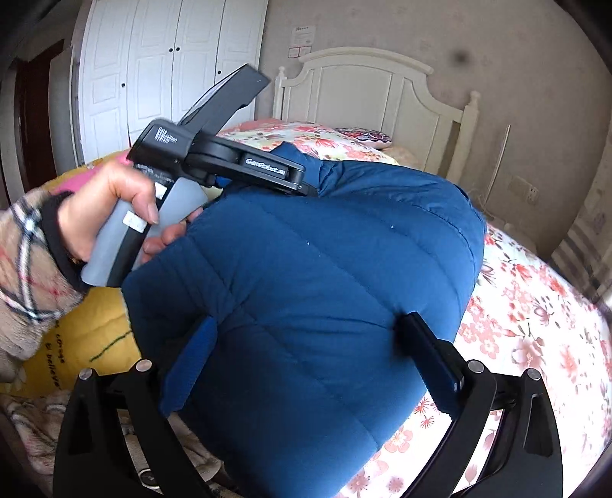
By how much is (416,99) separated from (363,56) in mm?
450

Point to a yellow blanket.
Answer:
[88, 330]

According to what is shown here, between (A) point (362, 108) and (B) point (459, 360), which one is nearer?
(B) point (459, 360)

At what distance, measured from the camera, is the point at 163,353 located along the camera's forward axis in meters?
0.07

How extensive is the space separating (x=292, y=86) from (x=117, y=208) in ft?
6.19

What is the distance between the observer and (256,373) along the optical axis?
0.09m

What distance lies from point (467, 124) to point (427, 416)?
124.9 centimetres

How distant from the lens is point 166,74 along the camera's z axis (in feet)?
4.11

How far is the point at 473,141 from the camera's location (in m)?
0.86

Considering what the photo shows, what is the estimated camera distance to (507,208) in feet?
2.80

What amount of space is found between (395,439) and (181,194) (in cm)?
28.2

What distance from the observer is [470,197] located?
3.242 feet

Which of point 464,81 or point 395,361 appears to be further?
point 464,81

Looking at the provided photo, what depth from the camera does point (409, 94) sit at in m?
0.98

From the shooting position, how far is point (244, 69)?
0.497 feet

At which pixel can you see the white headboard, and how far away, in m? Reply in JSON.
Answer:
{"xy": [367, 84], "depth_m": 1.117}

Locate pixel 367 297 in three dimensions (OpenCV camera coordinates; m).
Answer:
(0.031, 0.022, 0.117)

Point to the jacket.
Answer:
(325, 287)

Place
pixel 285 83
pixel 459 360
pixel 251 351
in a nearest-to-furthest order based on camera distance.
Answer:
pixel 459 360, pixel 251 351, pixel 285 83

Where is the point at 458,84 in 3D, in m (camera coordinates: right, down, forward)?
(0.762, -0.853, 0.776)
